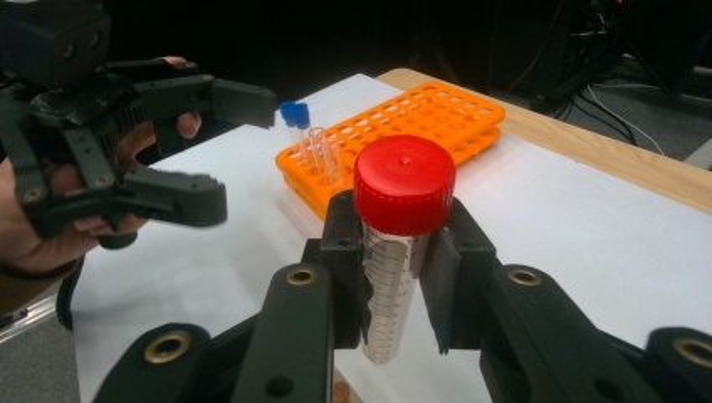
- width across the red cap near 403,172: 2.0 cm.
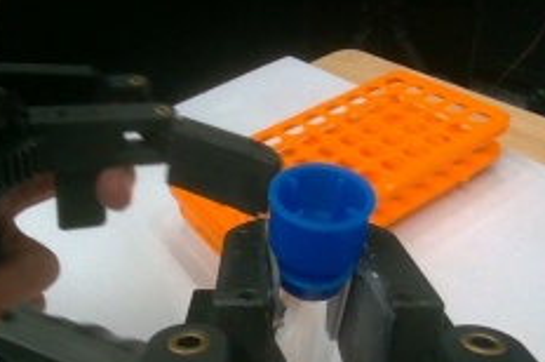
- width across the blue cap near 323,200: 1.5 cm.
